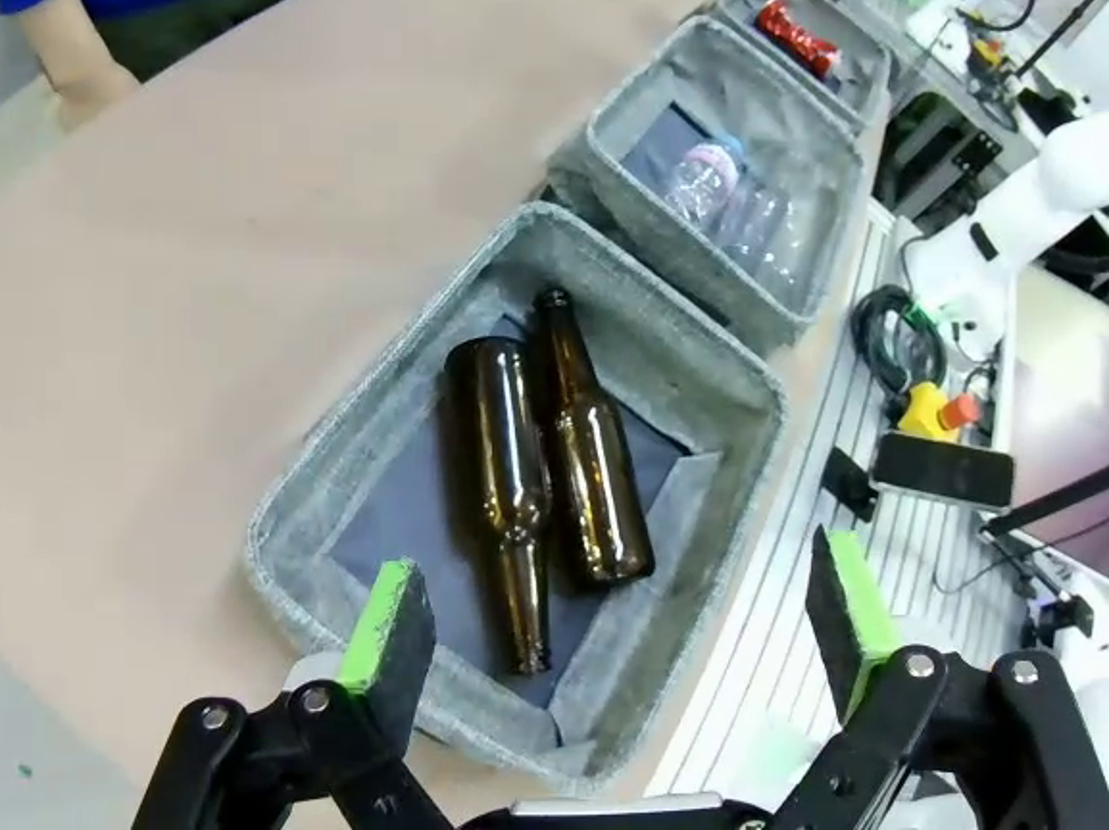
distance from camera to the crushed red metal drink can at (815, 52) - 78 cm
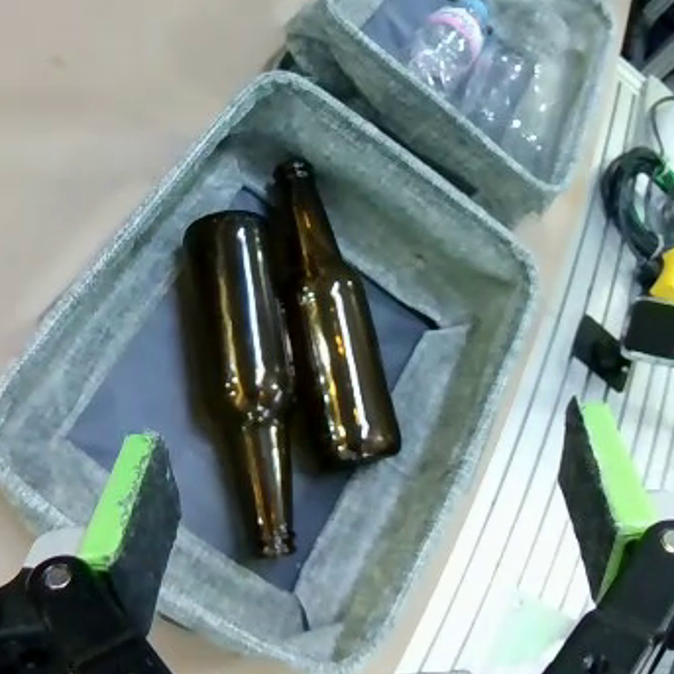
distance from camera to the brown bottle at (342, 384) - 39 cm
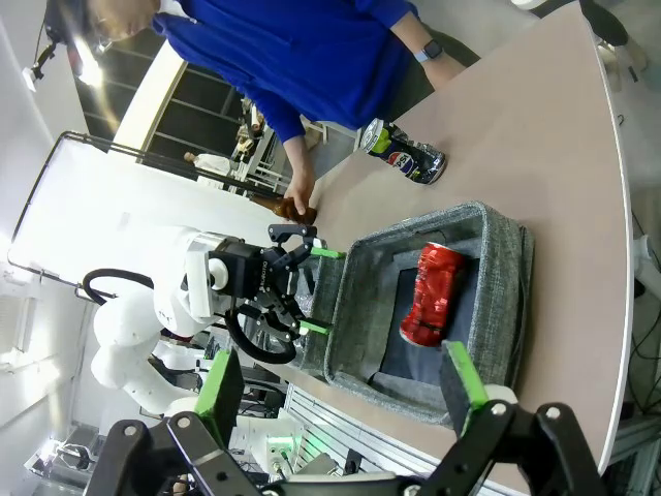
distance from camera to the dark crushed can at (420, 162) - 55 cm
